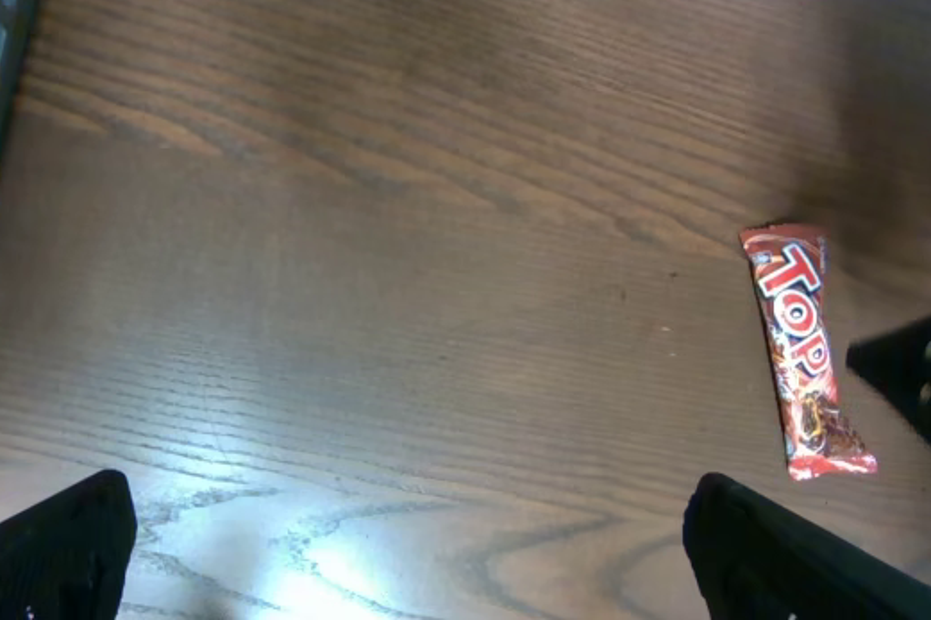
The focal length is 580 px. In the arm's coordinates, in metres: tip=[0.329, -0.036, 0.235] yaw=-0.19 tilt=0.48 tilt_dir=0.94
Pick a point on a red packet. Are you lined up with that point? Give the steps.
Red packet: pixel (785, 247)
Going straight down, the gripper lands at: (310, 347)
Error right in the picture ~ 0.313 m
Error up in the picture ~ 0.063 m
Picture right, in the arm's axes = (cos(yaw), sin(yaw)) = (cos(-0.19), sin(-0.19)) = (0.982, -0.189)
Picture up, in the arm's axes = (-sin(yaw), cos(yaw)) = (0.189, 0.982)
Move = error right * picture right + error up * picture up = 0.313 * (0.982, -0.189) + 0.063 * (0.189, 0.982) = (0.319, 0.003) m
Goal = tip + move = (0.329, -0.036) + (0.319, 0.003) = (0.648, -0.033) m
Distance to move = sqrt(0.319**2 + 0.003**2) = 0.319 m
Lined up (within 0.02 m)? 0.319 >= 0.02, so no
